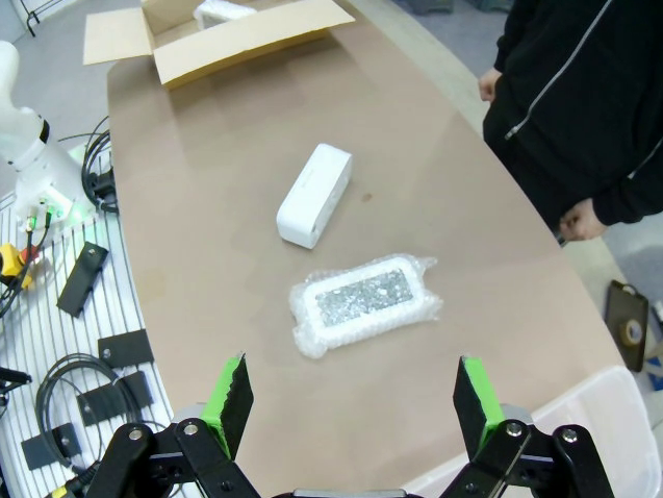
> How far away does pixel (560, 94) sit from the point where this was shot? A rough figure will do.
51 centimetres
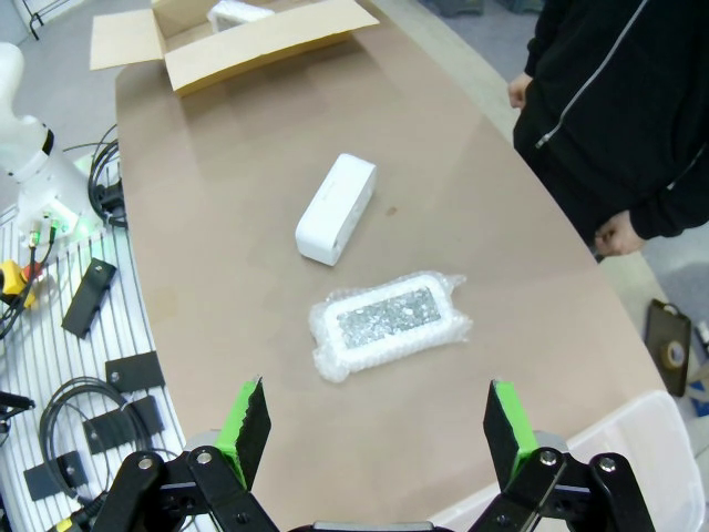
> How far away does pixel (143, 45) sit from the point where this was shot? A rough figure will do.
56 centimetres
